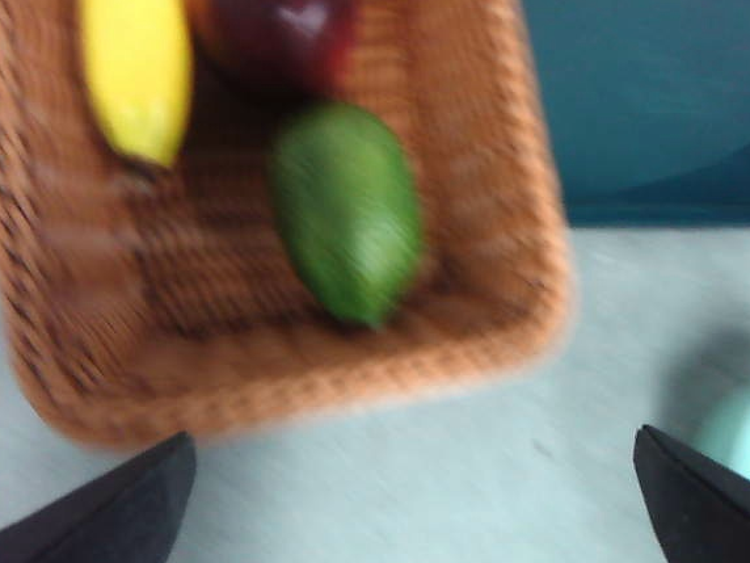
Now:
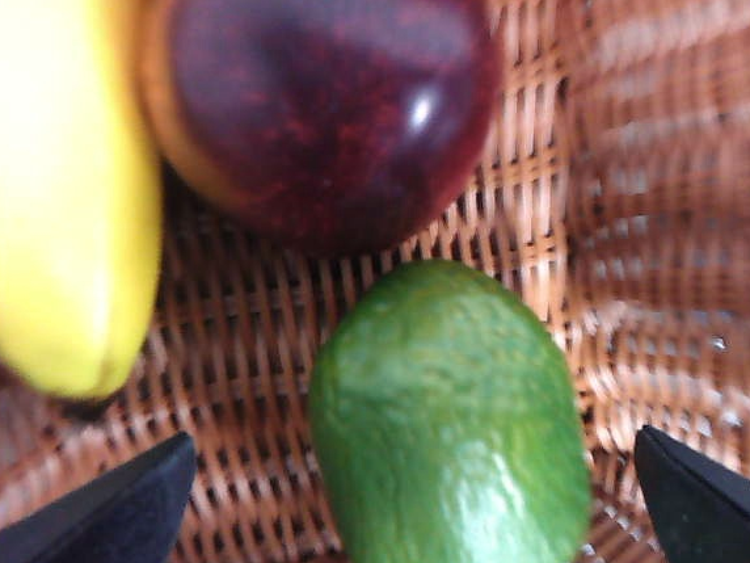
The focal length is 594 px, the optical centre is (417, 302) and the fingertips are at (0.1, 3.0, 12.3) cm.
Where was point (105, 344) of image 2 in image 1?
[161, 125]
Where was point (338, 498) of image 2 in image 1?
[285, 213]
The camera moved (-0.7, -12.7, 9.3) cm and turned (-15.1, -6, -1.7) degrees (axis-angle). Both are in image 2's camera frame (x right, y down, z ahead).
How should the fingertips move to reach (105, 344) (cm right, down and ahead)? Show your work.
In image 1: (161, 125)
Lens distortion: small
With the camera's turn undone = (161, 125) rotated by (15.1, 6, 1.7) degrees = (214, -61)
Disparity in y = -61 − 344 = -405 px
Pixels from centre = -61 − 302 = -363 px
Depth = (focal length × move down − pixels from centre × move ahead) ÷ disparity = (594 × (-12.7) − (-363) × 9.3) ÷ (-405) = (-7543.8 − (-3375.9)) ÷ (-405) = -4167.9 ÷ (-405) = 10.3 cm
Right of the camera = (x − centre x) × depth ÷ focal length = (105 − 417) × 10.3 ÷ 594 = -5.4 cm
Down from the camera = (y − centre y) × depth ÷ focal length = (344 − 302) × 10.3 ÷ 594 = 0.7 cm
From the fingertips = (right, down, depth) − fingertips = (-5.4, 0.7, 10.3) − (0.1, 3.0, 12.3) = (-5.5, -2.3, -2.0) cm
Is that point where the fingertips would close? no
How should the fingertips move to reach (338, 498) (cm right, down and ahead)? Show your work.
In image 1: (285, 213)
Lens distortion: small
With the camera's turn undone = (285, 213) rotated by (15.1, 6, 1.7) degrees = (347, 42)
Disparity in y = 42 − 498 = -456 px
Pixels from centre = 42 − 302 = -260 px
Depth = (focal length × move down − pixels from centre × move ahead) ÷ disparity = (594 × (-12.7) − (-260) × 9.3) ÷ (-456) = (-7543.8 − (-2418)) ÷ (-456) = -5125.8 ÷ (-456) = 11.2 cm
Right of the camera = (x − centre x) × depth ÷ focal length = (338 − 417) × 11.2 ÷ 594 = -1.5 cm
Down from the camera = (y − centre y) × depth ÷ focal length = (498 − 302) × 11.2 ÷ 594 = 3.7 cm
From the fingertips = (right, down, depth) − fingertips = (-1.5, 3.7, 11.2) − (0.1, 3.0, 12.3) = (-1.6, 0.7, -1.1) cm
Is that point where the fingertips would close? yes
